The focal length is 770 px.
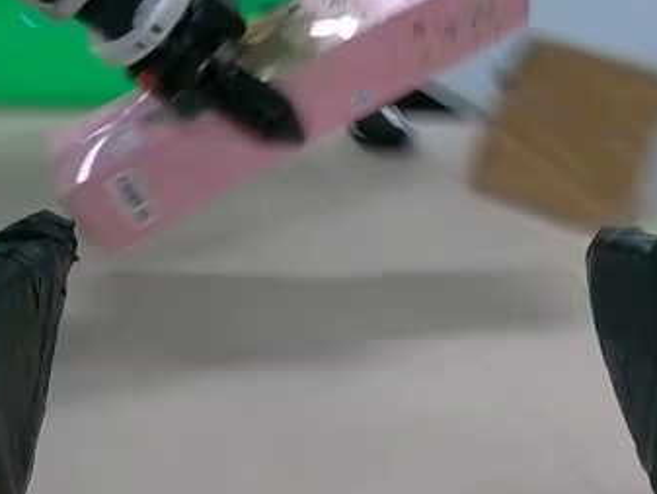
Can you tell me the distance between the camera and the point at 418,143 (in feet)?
2.48

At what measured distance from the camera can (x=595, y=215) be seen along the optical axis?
25.78 inches

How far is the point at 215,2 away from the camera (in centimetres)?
37.3

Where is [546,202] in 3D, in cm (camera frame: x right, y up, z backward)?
(18.5, 3.8, -66.7)

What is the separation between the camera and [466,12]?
0.43 meters

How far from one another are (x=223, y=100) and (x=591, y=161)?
0.37 meters

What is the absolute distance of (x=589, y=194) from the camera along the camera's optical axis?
0.65 m

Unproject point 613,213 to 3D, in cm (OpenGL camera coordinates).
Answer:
(23.3, 2.8, -64.9)

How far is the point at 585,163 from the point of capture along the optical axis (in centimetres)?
64.6

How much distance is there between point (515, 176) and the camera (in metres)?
0.67

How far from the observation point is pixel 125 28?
36.0 centimetres

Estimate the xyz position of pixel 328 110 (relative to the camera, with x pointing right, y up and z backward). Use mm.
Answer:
(1, 77, -431)

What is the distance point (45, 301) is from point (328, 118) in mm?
356

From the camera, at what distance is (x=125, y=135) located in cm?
41.3
